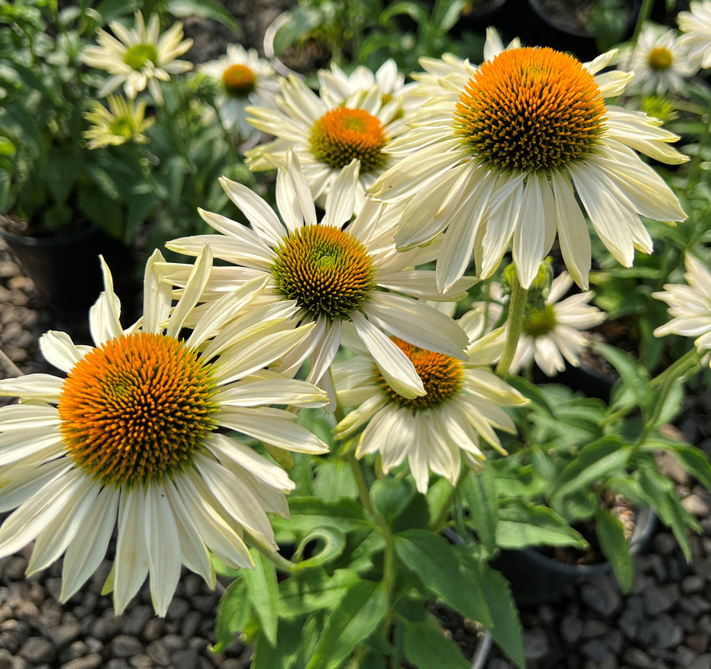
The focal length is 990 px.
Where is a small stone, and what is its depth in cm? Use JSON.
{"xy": [602, 595], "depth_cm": 64.6}
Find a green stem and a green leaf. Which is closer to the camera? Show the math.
Green stem: pixel (512, 325), depth ≈ 38.0 cm
Green leaf: pixel (503, 614), depth ≈ 47.2 cm
Depths: 38.0 < 47.2
Closer: green stem
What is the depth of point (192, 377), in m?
0.36
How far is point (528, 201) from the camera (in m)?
0.36
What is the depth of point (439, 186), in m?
0.36
